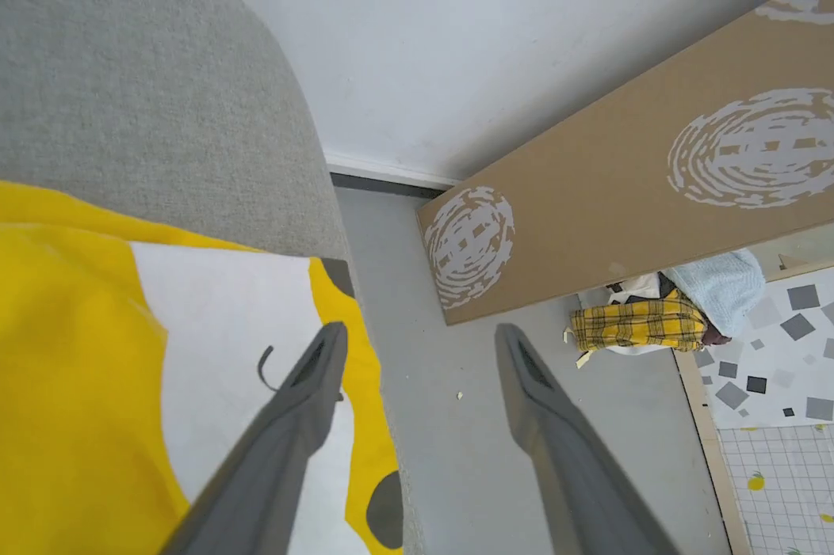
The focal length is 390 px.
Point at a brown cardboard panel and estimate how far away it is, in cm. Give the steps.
Pixel: (670, 159)
Opposite edges: (658, 65), (718, 258)
Apparent size = sqrt((718 - 658)^2 + (258 - 65)^2) = 202 px
True size: about 23.0 cm
Depth = focal length * true size / apparent size = 390 * 23.0 / 202 = 44.4 cm
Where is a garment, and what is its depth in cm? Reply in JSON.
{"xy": [36, 357], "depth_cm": 9.7}
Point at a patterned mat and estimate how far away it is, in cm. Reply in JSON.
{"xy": [828, 475], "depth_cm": 126.7}
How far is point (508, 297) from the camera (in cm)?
64.7
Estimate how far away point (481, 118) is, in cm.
56.2
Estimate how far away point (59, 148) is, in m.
0.144
